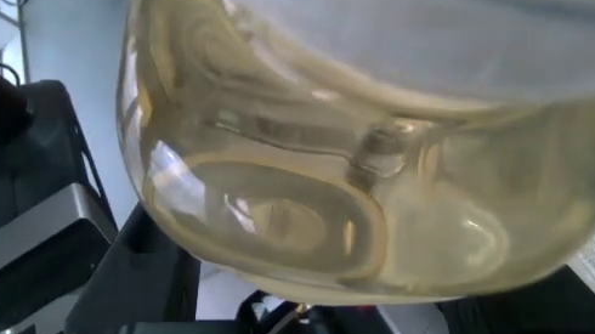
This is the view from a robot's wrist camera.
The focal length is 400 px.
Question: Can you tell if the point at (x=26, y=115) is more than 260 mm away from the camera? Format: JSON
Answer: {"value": true}

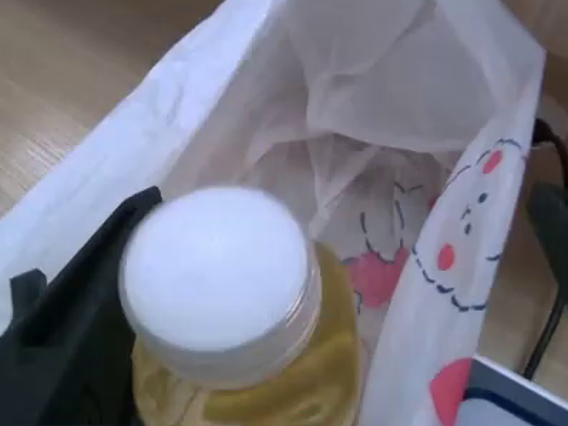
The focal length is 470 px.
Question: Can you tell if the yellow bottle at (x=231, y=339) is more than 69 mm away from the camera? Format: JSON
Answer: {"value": true}

